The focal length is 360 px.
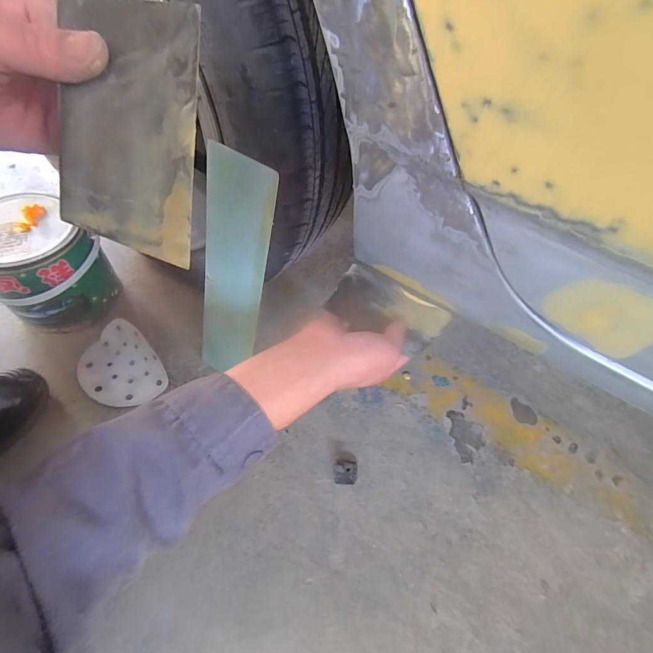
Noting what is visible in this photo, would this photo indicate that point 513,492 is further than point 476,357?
No

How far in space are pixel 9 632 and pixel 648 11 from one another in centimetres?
38.9

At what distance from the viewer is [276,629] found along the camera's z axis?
415 millimetres

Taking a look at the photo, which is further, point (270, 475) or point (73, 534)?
point (270, 475)

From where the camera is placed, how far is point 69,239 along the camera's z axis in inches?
19.49

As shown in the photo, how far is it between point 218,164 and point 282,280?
354 millimetres

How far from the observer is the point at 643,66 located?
155mm

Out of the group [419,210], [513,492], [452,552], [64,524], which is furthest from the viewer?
[513,492]

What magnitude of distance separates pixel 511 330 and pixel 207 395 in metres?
0.28

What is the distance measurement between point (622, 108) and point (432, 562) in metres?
0.50

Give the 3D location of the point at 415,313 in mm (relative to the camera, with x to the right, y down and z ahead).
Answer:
(99, -15, 395)

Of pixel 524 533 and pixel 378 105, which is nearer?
pixel 378 105

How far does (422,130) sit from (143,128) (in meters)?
0.17

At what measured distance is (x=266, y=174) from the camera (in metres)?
0.35

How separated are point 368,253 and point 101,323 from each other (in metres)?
0.50

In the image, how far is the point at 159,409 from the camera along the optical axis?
0.851 feet

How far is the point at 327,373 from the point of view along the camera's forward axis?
288mm

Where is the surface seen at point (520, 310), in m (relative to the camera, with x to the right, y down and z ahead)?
(0.168, -0.014, 0.307)

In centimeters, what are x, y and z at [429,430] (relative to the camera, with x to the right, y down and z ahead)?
(16.2, 16.3, 55.9)

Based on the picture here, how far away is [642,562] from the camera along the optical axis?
48.0 cm

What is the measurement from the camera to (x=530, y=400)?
23.69 inches

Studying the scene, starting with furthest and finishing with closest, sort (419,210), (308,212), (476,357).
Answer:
(476,357) > (308,212) > (419,210)

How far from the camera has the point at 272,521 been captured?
1.547 ft
